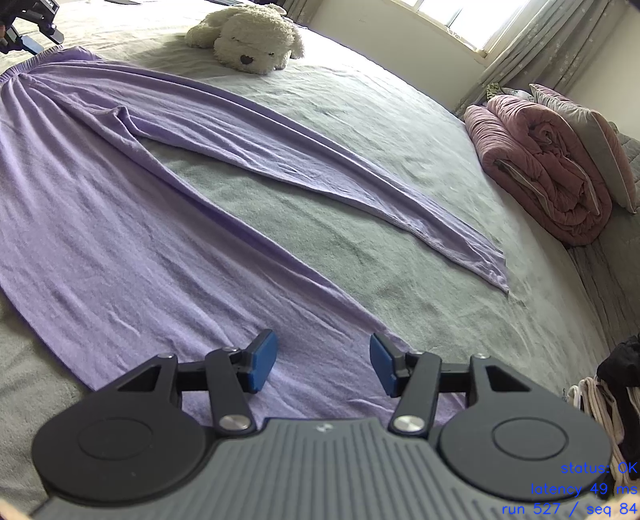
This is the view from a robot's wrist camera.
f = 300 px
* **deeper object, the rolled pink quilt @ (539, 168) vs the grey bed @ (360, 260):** rolled pink quilt
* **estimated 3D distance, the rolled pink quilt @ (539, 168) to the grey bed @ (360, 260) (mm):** 793
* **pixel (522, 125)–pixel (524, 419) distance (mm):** 916
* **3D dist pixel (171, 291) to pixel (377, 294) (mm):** 144
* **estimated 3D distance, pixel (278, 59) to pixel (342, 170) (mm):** 306
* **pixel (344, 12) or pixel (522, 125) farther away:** pixel (344, 12)
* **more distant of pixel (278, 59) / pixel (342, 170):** pixel (278, 59)
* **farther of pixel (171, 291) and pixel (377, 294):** pixel (377, 294)
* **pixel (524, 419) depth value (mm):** 49
